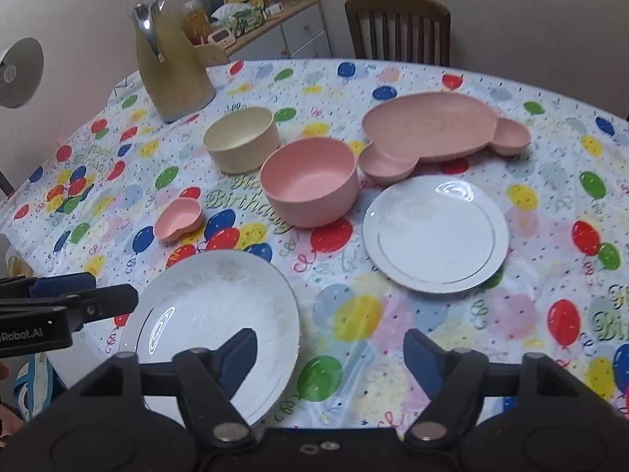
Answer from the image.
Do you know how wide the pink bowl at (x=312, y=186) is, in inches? Around 4.3 in, I'd say.
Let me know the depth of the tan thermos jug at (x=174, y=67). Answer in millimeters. That's 544 mm.
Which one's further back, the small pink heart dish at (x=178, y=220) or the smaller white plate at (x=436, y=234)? Looks like the small pink heart dish.
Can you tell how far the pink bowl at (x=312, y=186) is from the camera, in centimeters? 41.7 cm from the camera.
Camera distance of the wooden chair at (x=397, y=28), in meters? I'd estimate 1.037 m.
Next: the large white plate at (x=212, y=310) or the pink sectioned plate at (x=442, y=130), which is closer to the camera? The large white plate is the nearer one.
